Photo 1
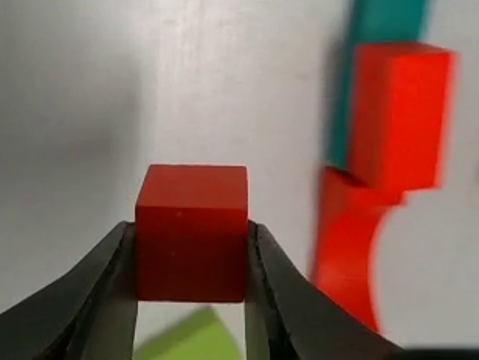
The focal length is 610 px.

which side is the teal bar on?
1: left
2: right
2: right

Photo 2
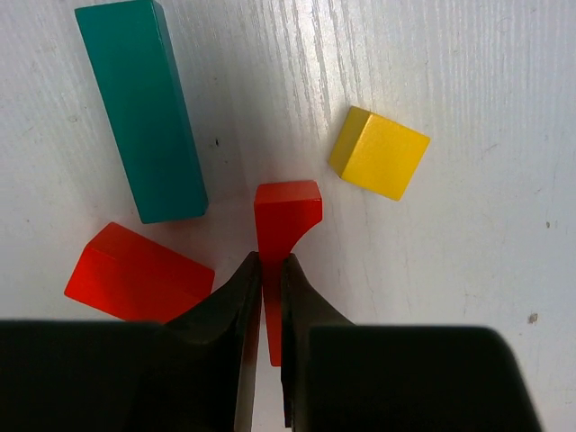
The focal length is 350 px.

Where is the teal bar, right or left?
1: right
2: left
2: left

